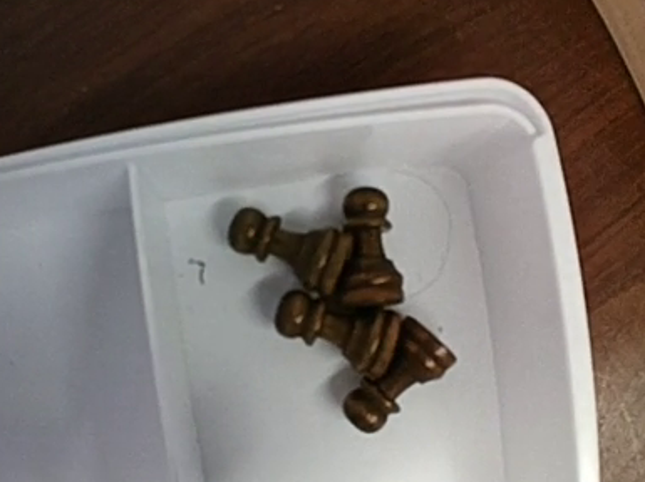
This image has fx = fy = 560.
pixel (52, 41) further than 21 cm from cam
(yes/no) no
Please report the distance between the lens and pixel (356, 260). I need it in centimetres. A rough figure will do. 13 cm
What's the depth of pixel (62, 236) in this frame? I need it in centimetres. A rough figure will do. 13 cm
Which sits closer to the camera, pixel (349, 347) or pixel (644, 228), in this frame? pixel (349, 347)
